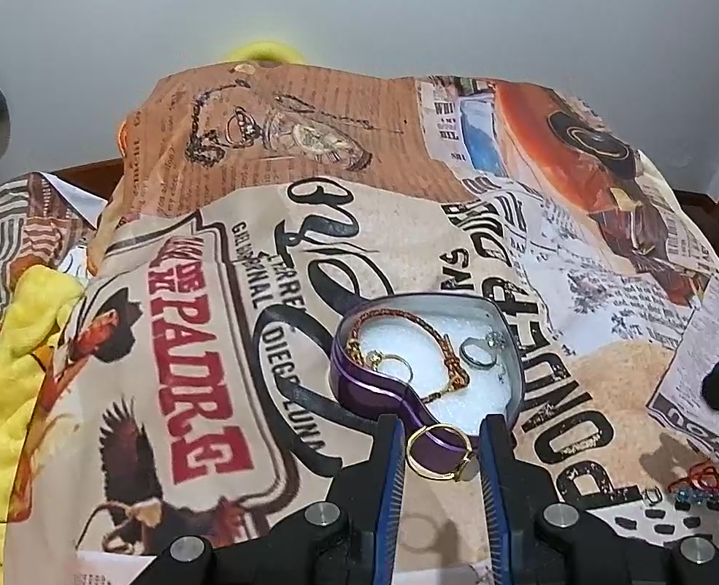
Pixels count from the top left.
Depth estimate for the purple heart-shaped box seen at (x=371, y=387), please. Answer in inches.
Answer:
8.3 inches
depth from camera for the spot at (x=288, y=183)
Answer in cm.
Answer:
39.7 centimetres
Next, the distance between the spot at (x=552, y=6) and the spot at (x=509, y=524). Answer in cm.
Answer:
154.8 centimetres
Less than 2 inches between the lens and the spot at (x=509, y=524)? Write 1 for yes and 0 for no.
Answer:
0
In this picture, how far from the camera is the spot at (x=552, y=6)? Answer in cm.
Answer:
113.8 centimetres
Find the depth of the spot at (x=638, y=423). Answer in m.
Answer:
0.194 metres
